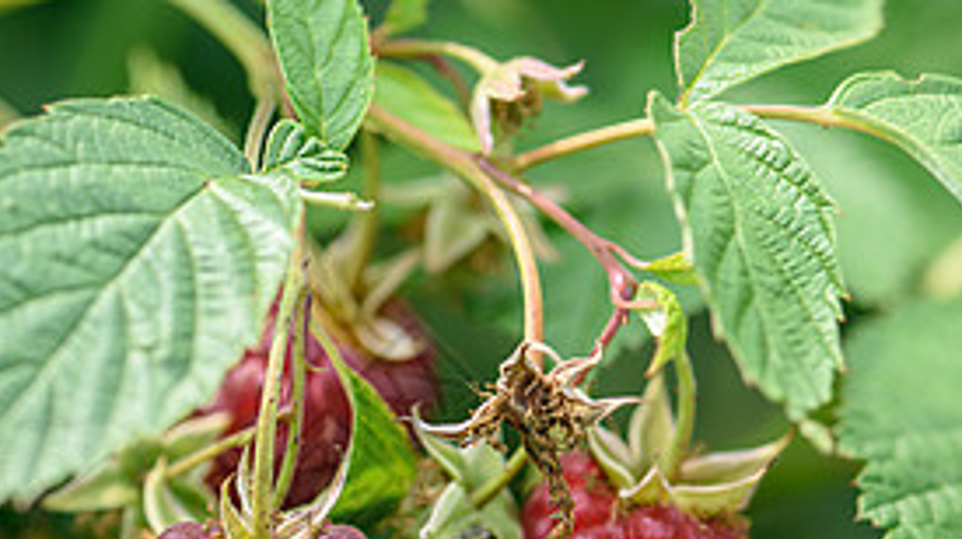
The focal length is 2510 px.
Guess how far the plant stem @ column 274, row 386 is from the lens.
a) 3 inches b) 7 inches
b)
how far the dark green leaf @ column 85, row 292 from the surface at column 960, row 334
a) 2 inches b) 1 inch c) 4 inches
c)
Camera-to-dark green leaf @ column 85, row 292 range?
a) 6 inches b) 11 inches
a)
What's the range from the camera to the surface at column 470, row 243?
a) 8 inches b) 18 inches
a)
